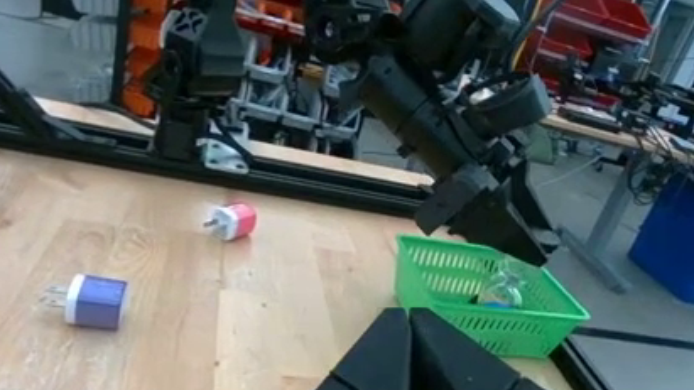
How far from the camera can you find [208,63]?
1.852 feet

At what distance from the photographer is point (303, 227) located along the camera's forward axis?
607mm

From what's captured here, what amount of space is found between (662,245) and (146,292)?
3251 millimetres

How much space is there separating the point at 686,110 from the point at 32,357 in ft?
17.221

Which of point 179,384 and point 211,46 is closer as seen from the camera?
point 179,384

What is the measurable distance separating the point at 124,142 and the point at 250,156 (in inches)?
5.81

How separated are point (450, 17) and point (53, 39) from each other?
152.34 inches

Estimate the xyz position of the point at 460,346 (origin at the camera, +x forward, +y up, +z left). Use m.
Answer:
(0.084, -0.024, -0.018)

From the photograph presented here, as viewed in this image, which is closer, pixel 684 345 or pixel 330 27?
pixel 330 27

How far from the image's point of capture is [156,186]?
0.603 meters

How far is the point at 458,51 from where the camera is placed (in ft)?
1.381

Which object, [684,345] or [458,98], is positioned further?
[684,345]

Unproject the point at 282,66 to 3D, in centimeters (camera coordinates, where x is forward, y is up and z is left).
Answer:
(220.6, 50.4, 25.5)

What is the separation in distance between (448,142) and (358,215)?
0.262 meters

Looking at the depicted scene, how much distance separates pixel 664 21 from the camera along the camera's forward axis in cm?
483.5

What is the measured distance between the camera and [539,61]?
11.973 feet

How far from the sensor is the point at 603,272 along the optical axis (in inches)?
112.39

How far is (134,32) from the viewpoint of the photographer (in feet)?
8.045

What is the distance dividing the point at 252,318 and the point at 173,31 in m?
0.315

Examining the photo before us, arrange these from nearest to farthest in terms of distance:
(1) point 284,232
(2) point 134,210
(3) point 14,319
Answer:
(3) point 14,319, (2) point 134,210, (1) point 284,232

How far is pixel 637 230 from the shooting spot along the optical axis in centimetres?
356.6

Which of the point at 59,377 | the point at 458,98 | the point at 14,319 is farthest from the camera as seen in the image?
the point at 458,98

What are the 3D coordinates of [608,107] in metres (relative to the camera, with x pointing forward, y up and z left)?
(2.898, 0.460, -1.381)
